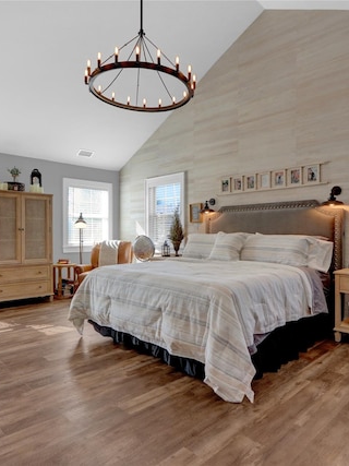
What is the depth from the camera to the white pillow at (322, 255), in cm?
364.6
